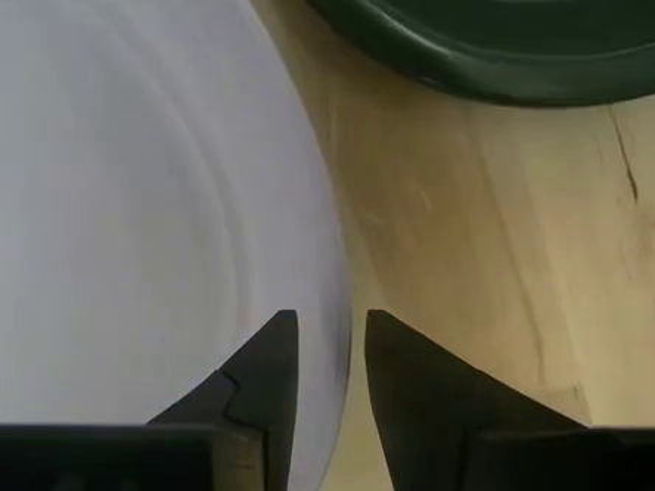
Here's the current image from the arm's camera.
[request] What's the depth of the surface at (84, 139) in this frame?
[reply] Roughly 13.8 centimetres.
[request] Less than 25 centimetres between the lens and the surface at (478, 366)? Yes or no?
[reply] Yes.
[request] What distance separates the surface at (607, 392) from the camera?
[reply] Roughly 14.8 centimetres.
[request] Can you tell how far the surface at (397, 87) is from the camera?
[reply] Roughly 12.5 centimetres.
